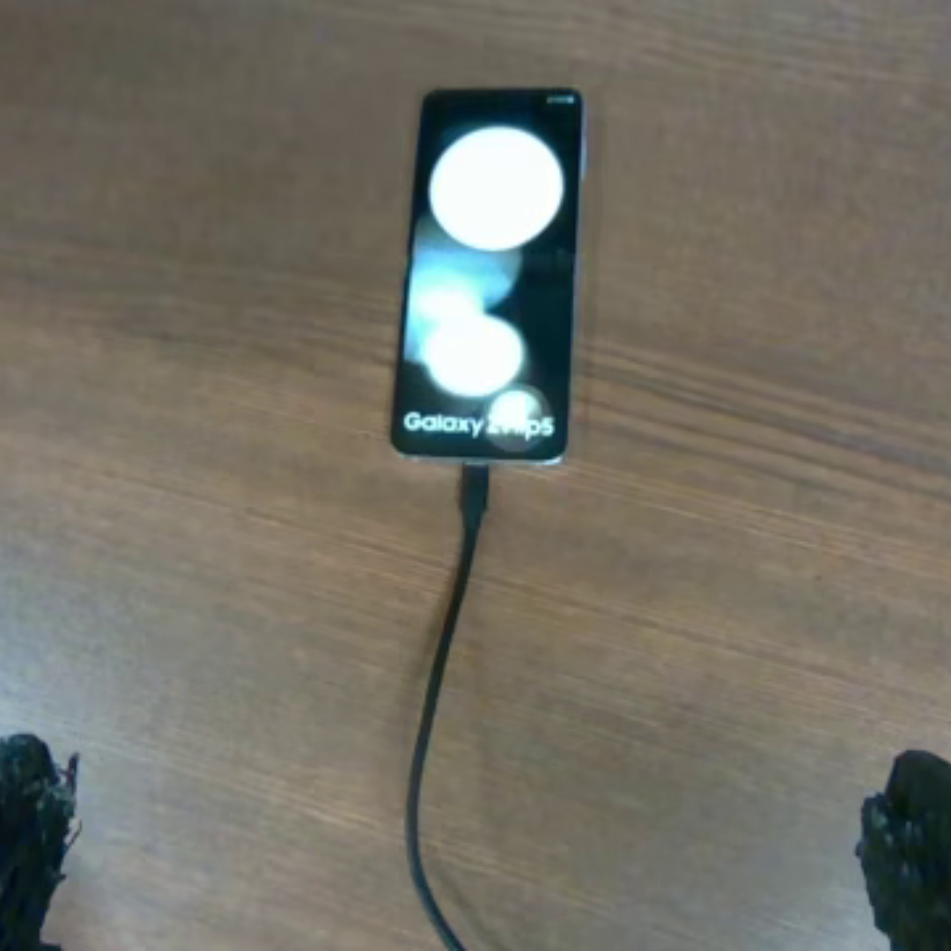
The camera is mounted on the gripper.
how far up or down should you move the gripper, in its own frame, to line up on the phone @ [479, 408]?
Down 48 mm
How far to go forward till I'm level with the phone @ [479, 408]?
Approx. 251 mm
